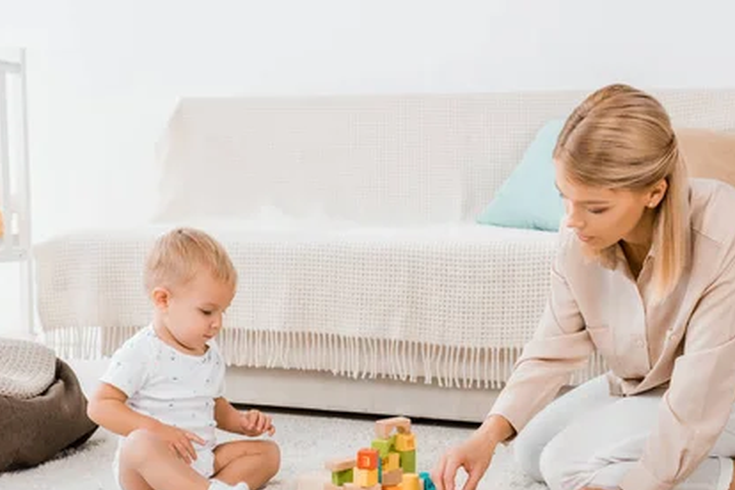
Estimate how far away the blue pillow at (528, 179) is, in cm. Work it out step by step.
Opposite edges: (549, 120), (548, 231)
Real size: about 28.9 cm
Apparent size = sqrt((549 - 548)^2 + (231 - 120)^2) = 111 px
Focal length: about 1050 px
Distance from the camera = focal length * real size / apparent size = 1050 * 28.9 / 111 = 273.4 cm
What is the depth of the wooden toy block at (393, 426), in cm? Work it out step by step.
Opposite edges: (374, 430), (411, 424)
Real size: about 6.7 cm
Apparent size = sqrt((411 - 374)^2 + (430 - 424)^2) = 37 px
Distance from the camera = focal length * real size / apparent size = 1050 * 6.7 / 37 = 190.1 cm
